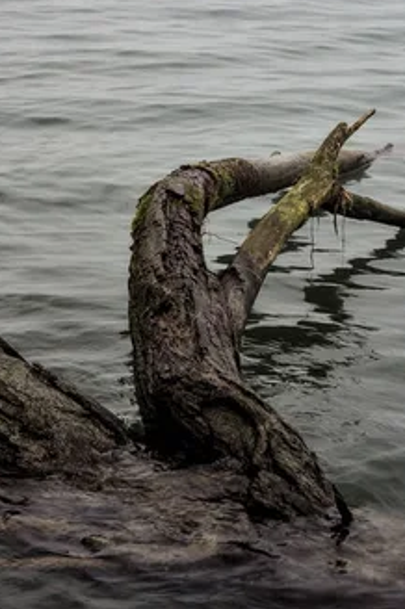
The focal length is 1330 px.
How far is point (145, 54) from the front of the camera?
710 inches

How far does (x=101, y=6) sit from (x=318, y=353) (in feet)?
44.3

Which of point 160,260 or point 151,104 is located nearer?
point 160,260

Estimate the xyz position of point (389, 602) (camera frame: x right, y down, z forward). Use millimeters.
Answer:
(744, 1188, 5276)

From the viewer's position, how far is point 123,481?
6.09 meters

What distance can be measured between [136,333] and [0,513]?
4.87 feet

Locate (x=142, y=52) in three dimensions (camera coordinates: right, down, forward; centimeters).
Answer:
(-83, -344, 1815)

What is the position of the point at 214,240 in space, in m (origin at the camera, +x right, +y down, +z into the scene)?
(0.10, -0.53, 11.02)

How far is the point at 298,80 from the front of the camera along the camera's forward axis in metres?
16.7

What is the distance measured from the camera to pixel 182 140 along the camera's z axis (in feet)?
45.7

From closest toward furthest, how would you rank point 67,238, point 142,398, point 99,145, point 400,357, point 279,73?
point 142,398 < point 400,357 < point 67,238 < point 99,145 < point 279,73

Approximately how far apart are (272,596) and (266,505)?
20.4 inches

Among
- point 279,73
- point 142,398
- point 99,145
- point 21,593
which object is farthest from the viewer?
point 279,73

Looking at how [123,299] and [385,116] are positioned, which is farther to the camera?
[385,116]

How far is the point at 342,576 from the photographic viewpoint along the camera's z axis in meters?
5.39

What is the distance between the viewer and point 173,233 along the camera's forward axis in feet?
25.1

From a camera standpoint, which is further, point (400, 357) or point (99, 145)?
point (99, 145)

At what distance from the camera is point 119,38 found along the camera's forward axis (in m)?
19.0

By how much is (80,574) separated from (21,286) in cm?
472

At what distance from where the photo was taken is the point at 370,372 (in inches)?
340

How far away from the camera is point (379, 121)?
48.4 feet

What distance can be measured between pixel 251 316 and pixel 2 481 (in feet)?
12.4

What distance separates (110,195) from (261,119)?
3.22m
